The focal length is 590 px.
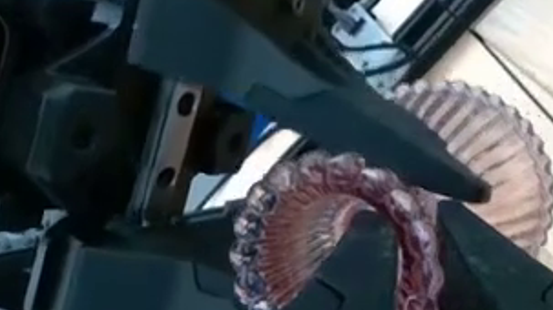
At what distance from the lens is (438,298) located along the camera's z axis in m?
0.09

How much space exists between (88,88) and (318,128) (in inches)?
2.19

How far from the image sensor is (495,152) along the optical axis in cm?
11.9

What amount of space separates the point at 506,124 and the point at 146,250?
0.275 ft

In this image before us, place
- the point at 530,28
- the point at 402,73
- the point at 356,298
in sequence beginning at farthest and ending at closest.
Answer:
the point at 402,73
the point at 530,28
the point at 356,298

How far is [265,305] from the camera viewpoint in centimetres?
11.7

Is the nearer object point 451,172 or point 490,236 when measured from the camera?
point 490,236

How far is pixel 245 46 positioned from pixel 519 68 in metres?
0.42

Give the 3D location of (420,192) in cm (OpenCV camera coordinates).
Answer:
(2.8, 0.7, 11.1)

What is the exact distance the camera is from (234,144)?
16.9 centimetres

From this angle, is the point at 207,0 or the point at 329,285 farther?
the point at 207,0

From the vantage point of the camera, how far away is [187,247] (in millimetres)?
141

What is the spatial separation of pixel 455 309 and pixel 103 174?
0.315 feet

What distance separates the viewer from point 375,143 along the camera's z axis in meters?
0.12

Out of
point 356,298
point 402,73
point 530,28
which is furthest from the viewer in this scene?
point 402,73

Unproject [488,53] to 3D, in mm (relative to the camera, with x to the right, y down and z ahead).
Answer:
(198, -94, 529)

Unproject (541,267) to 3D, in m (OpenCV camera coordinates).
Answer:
(0.034, 0.015, 0.074)

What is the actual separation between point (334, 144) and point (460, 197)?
0.03 metres

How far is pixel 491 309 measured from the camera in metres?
0.07

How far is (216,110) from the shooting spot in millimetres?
162

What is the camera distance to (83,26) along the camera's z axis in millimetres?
146

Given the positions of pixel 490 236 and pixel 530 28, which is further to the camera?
pixel 530 28

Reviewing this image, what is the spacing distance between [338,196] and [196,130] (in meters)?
0.06
